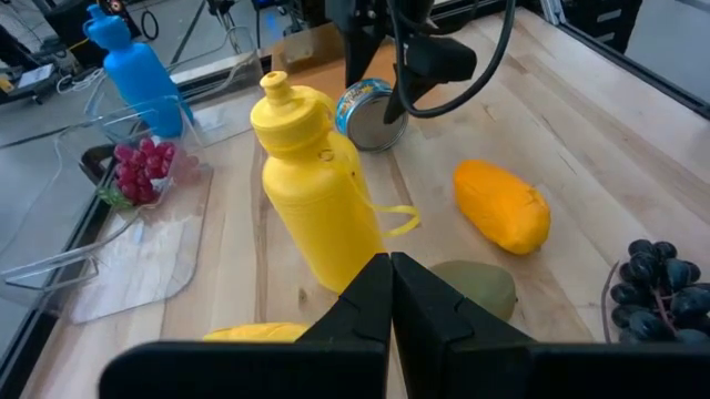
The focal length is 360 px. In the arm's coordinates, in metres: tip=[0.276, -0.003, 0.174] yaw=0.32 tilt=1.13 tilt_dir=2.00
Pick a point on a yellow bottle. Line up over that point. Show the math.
Yellow bottle: pixel (311, 182)
Going straight down, the gripper lands: below the image
Gap right in the image ≈ -0.056 m
Gap up in the image ≈ 0.111 m
Image right, in the arm's axes = (cos(yaw), sin(yaw)) = (cos(0.32), sin(0.32)) = (0.949, 0.315)
Image up, in the arm's axes = (-sin(yaw), cos(yaw)) = (-0.315, 0.949)
Move = gap right × image right + gap up × image up = -0.056 × (0.949, 0.315) + 0.111 × (-0.315, 0.949) = (-0.088, 0.088) m
New position = tip + move = (0.276, -0.003) + (-0.088, 0.088) = (0.188, 0.085) m
Length of the move = √((-0.088)² + 0.088²) = 0.124 m
Lined up already (within 0.02 m)? 0.124 ≥ 0.02, so no
